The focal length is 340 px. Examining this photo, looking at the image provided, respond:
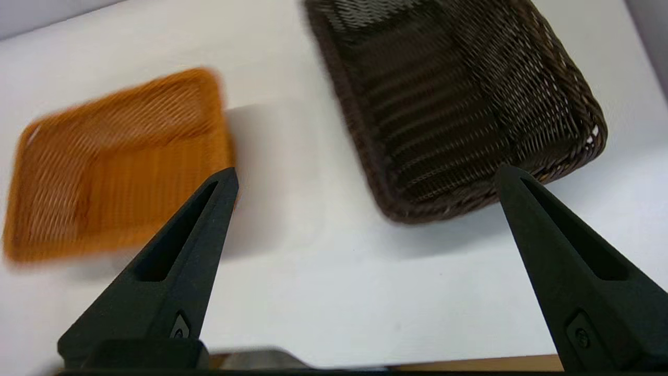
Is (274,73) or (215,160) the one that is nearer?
(215,160)

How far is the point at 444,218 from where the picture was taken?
0.281m

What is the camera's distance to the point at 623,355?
0.065 meters

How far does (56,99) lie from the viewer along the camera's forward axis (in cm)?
55.8

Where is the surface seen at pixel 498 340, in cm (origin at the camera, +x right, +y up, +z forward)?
(15.8, -14.6, 32.4)

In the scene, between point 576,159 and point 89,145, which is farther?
point 89,145

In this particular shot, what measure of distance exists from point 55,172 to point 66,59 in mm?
252

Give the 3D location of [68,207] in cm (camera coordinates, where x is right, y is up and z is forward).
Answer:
(-36.3, -2.4, 45.7)

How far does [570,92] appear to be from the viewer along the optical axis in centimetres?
28.9

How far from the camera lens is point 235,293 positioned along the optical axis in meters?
0.399

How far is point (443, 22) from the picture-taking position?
1.364 ft

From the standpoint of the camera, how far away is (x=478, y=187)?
281mm

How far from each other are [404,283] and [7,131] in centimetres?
68.8

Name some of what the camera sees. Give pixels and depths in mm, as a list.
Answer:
- dark brown basket (449, 104): 390 mm

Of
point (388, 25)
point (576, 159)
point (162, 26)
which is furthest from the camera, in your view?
point (162, 26)

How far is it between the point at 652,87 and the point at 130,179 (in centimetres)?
63.9

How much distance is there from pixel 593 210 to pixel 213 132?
1.319ft

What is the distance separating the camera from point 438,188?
368mm
